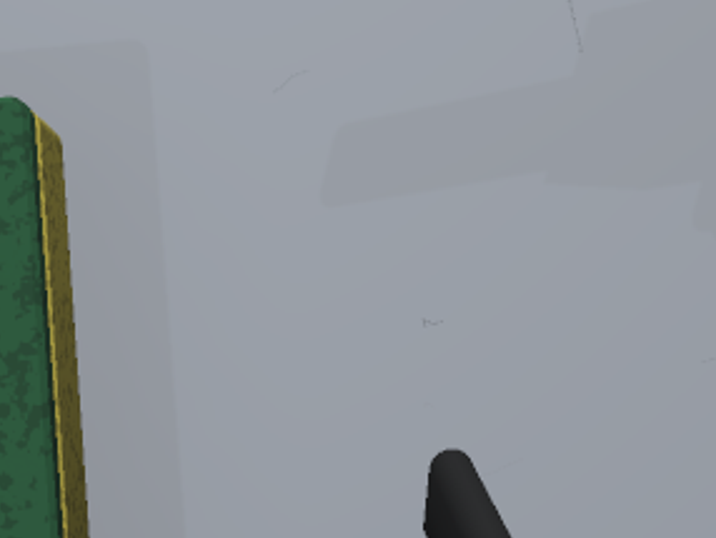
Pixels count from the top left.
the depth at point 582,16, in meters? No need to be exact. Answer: Roughly 0.21 m.
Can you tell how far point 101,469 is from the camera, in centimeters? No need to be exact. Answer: Its depth is about 19 cm.
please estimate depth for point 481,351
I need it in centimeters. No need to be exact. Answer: Around 20 cm.
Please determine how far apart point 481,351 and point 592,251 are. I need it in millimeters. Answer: Roughly 26 mm.
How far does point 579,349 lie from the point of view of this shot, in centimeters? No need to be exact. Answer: It's about 20 cm away.
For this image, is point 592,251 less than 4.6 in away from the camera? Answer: No
